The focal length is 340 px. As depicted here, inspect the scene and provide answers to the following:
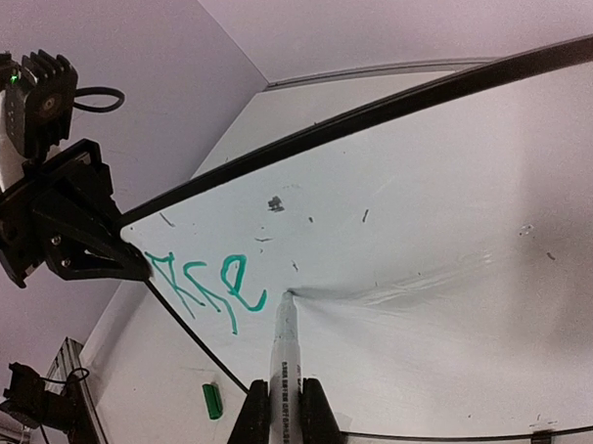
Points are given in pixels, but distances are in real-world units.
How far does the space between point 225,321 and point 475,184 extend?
140mm

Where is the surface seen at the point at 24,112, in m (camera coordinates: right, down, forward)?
(-0.127, -0.052, 0.116)

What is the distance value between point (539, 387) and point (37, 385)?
0.60 m

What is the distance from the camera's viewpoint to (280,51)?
655mm

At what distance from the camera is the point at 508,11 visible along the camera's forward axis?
0.32 metres

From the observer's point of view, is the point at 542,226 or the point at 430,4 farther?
the point at 430,4

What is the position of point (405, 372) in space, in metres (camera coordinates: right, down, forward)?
(0.054, 0.073, 0.148)

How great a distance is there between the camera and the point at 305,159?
0.10 metres

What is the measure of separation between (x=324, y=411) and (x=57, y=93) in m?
0.18

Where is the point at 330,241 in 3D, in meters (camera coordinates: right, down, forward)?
(0.012, 0.007, 0.116)

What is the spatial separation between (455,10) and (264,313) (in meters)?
0.47

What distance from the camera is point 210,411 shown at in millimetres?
309

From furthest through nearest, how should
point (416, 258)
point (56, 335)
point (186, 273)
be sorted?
point (56, 335), point (186, 273), point (416, 258)

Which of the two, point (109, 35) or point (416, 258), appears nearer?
point (416, 258)

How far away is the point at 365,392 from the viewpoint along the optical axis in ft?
0.56

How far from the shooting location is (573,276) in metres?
0.09

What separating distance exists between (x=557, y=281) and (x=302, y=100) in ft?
1.84

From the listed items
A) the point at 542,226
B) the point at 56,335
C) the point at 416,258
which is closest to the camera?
the point at 542,226

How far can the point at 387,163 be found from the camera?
0.303ft

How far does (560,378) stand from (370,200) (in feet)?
0.45

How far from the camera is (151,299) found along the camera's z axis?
1.669 ft

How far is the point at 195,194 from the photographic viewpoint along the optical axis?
129mm

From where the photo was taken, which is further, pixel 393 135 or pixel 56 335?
pixel 56 335
